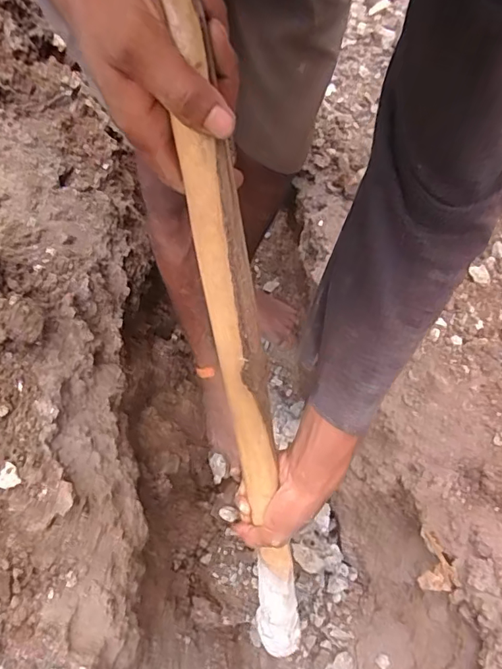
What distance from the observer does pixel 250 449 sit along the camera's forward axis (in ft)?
1.420

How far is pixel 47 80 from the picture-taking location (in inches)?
30.86

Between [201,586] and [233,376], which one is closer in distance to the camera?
[233,376]

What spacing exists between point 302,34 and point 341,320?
1.190 feet

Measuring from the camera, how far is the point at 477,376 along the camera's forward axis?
0.605 m

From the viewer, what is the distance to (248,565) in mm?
664

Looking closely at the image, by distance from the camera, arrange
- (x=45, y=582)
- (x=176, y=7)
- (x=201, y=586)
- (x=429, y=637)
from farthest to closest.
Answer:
(x=201, y=586), (x=429, y=637), (x=45, y=582), (x=176, y=7)

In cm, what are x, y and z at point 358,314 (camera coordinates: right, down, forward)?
(7.8, -1.3, 36.8)

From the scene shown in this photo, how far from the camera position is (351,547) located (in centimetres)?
72.0

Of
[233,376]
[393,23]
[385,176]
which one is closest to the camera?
[385,176]

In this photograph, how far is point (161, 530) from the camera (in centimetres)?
68.6

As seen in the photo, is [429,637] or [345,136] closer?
[429,637]

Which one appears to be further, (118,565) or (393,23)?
(393,23)

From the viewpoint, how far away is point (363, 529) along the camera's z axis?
2.292 ft

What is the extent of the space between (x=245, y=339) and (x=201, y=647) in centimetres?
60.4

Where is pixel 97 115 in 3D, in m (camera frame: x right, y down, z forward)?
(-0.260, -0.364, 0.849)

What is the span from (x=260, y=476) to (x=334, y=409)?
10.3cm

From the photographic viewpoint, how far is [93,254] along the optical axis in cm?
72.4

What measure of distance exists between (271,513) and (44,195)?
0.549 meters

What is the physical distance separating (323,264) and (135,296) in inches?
11.88

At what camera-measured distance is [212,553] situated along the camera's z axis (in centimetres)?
68.6

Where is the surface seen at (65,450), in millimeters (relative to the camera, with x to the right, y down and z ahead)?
(-225, 141, 576)

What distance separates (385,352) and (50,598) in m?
0.417
